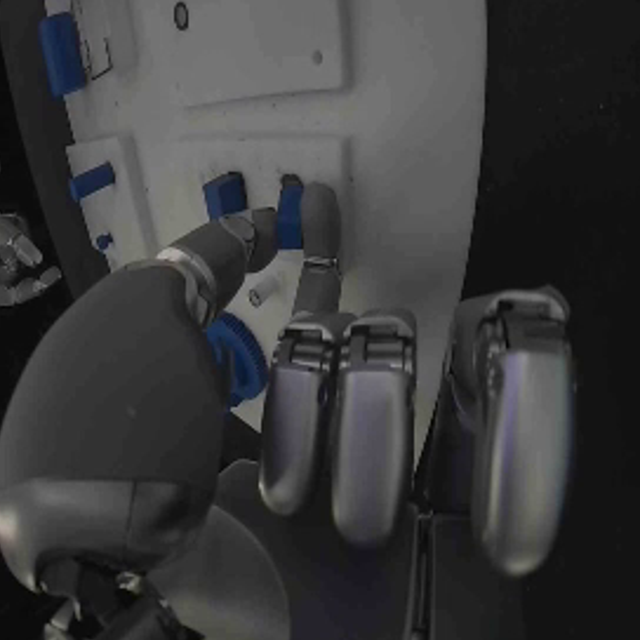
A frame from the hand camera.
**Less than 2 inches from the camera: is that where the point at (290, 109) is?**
No

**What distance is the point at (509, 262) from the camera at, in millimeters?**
Roughly 110 millimeters.

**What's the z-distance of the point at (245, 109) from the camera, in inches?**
The depth is 5.3 inches.

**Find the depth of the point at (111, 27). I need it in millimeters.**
134 millimeters or so.

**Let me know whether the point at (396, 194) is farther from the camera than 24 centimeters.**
No

